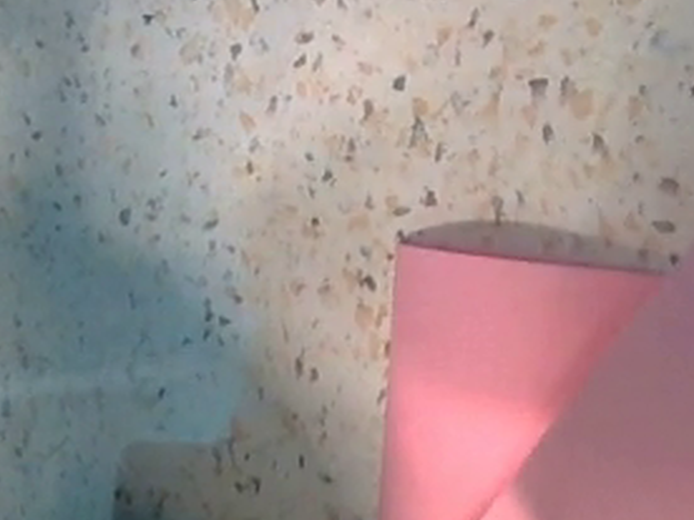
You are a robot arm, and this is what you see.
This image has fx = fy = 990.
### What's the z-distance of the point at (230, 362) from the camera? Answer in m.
0.161 meters.

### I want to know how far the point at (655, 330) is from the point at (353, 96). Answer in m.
0.061 meters.

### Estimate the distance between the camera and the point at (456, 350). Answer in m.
0.124 meters.

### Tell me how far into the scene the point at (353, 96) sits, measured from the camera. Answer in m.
0.139 meters.

